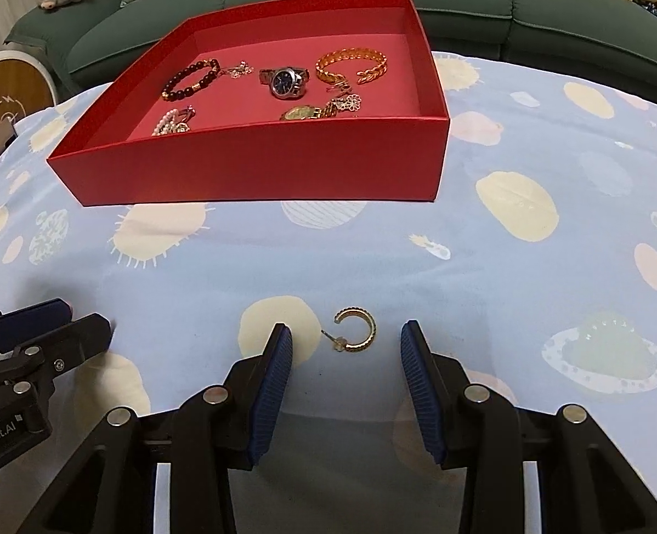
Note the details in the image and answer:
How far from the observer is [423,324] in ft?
0.421

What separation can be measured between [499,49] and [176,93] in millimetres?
780

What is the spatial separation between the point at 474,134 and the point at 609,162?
102 millimetres

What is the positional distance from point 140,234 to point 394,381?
0.155 meters

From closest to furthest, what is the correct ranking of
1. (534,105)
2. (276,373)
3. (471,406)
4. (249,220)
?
(471,406)
(276,373)
(249,220)
(534,105)

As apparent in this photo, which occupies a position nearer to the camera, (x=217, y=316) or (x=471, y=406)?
(x=471, y=406)

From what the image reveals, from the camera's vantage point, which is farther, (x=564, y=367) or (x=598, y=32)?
(x=598, y=32)

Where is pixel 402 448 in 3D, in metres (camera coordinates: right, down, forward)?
(0.025, 0.064, 0.105)

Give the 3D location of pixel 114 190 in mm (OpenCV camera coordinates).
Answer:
(-135, -45, 178)

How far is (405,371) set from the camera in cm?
12.0

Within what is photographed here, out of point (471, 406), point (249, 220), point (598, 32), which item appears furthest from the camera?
point (598, 32)

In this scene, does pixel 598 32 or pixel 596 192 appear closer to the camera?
pixel 596 192

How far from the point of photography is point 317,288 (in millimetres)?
143

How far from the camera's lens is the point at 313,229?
0.159 m

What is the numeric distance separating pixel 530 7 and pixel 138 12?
3.650 ft

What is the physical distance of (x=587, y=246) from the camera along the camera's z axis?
0.133 meters

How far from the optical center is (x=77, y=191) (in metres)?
0.181

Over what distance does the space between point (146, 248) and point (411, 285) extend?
140mm

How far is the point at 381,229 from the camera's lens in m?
0.154

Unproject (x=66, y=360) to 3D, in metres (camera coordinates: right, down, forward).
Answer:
(-0.110, 0.042, 0.106)

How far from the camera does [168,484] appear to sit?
0.339 feet

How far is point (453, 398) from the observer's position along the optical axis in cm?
7.9

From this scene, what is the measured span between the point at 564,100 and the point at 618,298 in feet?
0.584
